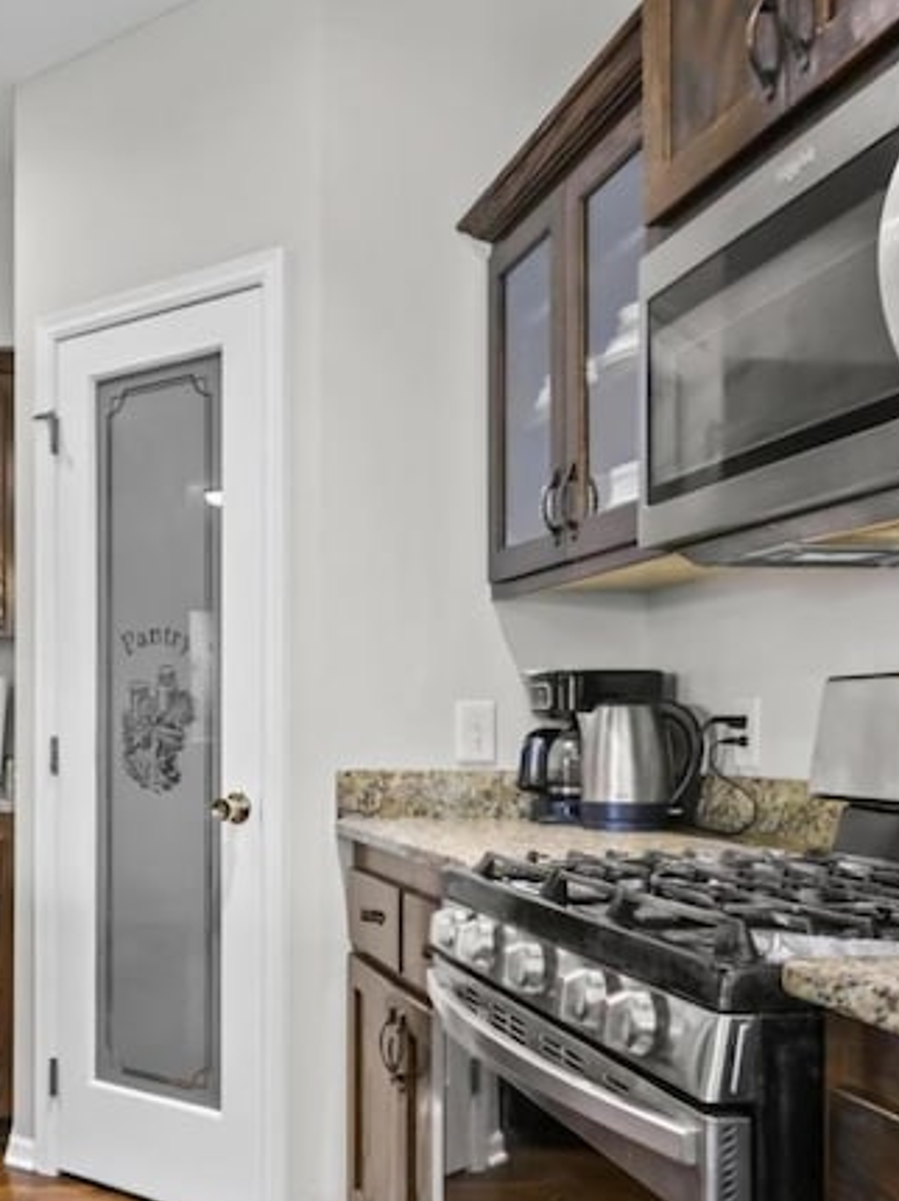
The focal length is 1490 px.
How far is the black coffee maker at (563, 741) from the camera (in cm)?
287.7
